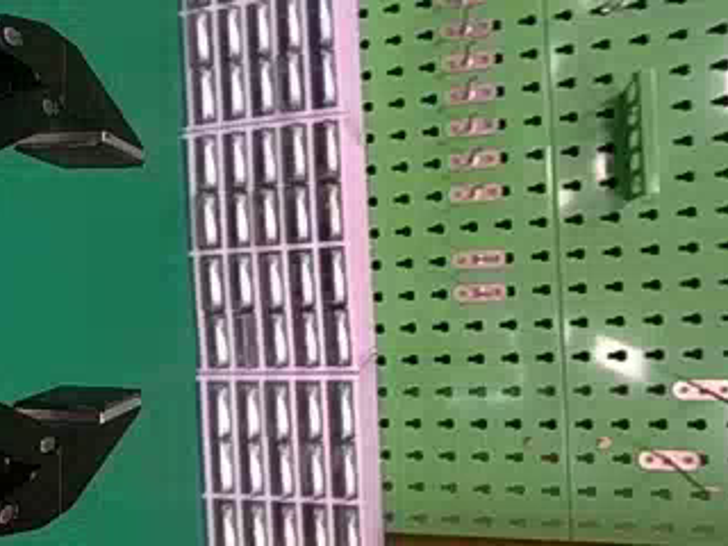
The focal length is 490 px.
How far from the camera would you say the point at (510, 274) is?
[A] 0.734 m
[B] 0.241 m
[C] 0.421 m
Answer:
[A] 0.734 m
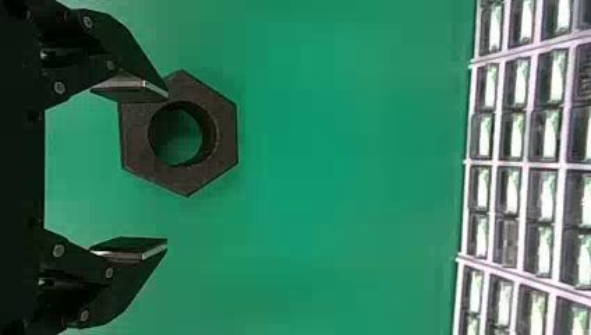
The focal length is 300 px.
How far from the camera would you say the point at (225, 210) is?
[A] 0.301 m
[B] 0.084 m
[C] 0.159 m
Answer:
[A] 0.301 m
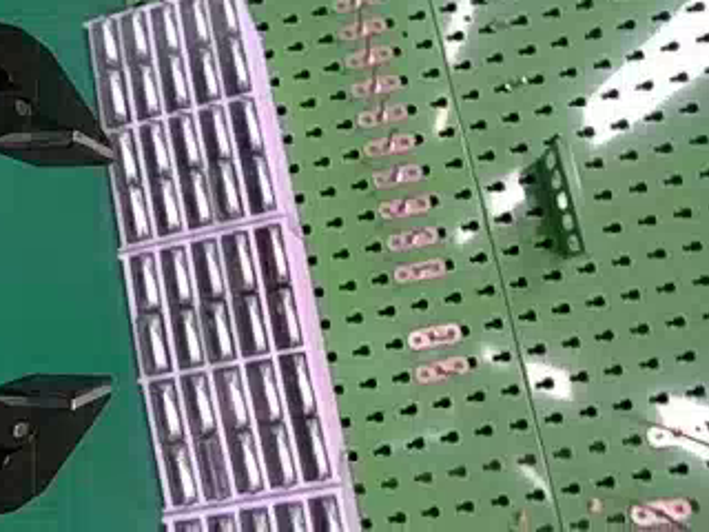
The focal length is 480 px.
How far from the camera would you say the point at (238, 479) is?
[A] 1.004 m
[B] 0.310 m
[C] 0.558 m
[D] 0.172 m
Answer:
[C] 0.558 m
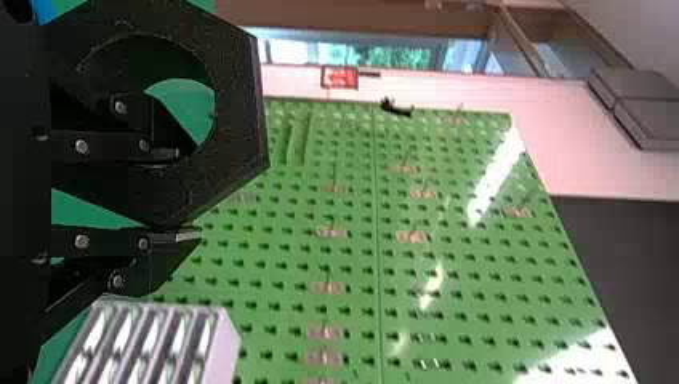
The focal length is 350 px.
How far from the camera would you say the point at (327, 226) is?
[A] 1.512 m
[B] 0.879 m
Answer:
[B] 0.879 m
